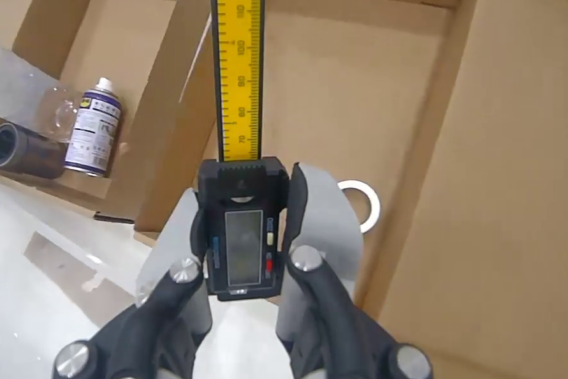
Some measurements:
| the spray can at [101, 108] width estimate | 1.7 inches |
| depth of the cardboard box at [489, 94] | 8.4 inches |
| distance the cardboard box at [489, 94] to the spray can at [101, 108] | 14.3 inches |
